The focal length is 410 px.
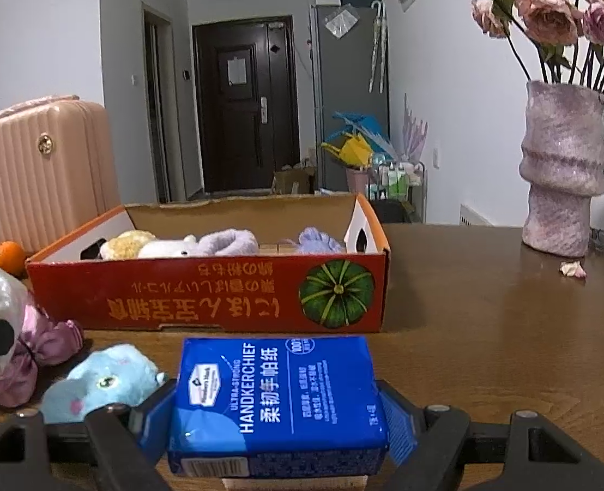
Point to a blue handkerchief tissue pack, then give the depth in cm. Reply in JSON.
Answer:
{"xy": [277, 402], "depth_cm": 11.7}

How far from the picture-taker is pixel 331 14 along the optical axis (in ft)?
8.74

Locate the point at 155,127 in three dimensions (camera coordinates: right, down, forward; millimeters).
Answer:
(-1355, -1142, 3548)

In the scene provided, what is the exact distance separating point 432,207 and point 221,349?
6.240 feet

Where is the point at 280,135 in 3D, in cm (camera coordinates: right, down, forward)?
(-24.3, -130.6, 469.2)

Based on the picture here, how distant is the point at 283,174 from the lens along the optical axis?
4264mm

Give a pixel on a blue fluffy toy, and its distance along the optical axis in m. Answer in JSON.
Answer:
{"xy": [103, 381], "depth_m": 0.192}

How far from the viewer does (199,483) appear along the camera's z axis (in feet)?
0.54

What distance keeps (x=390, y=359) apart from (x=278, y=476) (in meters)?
0.20

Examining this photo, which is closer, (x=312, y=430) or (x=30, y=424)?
(x=30, y=424)

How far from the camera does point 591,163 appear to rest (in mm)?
431

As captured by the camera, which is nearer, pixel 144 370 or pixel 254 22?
pixel 144 370

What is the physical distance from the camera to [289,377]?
126 millimetres

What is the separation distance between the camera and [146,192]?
3.28 metres

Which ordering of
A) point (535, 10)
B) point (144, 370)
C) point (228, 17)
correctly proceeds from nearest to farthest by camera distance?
point (144, 370) < point (535, 10) < point (228, 17)

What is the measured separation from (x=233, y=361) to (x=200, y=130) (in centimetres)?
489.0

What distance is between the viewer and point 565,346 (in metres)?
0.29

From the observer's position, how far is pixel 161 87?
369.7 centimetres

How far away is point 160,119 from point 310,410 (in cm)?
397.6
